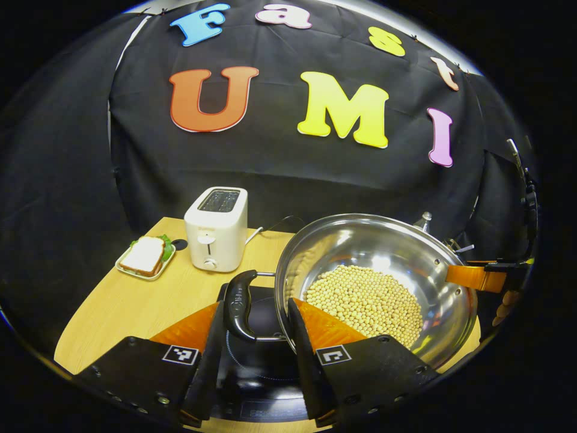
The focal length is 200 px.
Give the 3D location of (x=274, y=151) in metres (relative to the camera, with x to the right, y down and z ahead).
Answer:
(-0.039, -0.241, 0.592)

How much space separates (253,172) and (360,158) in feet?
1.25

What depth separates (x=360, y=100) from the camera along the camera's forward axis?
20.76 inches

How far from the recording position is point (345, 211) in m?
0.71

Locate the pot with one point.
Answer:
(424, 267)

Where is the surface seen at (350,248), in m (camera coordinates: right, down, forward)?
(0.084, 0.047, 0.246)

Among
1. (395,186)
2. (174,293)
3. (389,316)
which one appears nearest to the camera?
(389,316)

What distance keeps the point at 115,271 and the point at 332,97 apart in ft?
2.79

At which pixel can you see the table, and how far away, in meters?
(144, 304), 0.257 meters

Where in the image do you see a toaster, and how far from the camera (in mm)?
(216, 228), 340 mm

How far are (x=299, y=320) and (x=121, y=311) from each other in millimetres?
362

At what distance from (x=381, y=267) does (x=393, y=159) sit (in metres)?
0.57

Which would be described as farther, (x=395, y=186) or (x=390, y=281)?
(x=395, y=186)

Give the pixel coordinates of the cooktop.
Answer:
(255, 367)

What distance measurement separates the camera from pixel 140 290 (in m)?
0.28

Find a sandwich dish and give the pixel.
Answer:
(146, 258)

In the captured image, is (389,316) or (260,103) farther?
(260,103)

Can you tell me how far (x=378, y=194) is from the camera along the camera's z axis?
687 millimetres

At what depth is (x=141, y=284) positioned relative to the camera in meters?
0.30

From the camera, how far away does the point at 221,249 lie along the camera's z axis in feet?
1.20

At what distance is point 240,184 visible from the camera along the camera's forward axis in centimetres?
62.4

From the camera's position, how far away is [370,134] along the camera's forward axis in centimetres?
58.6
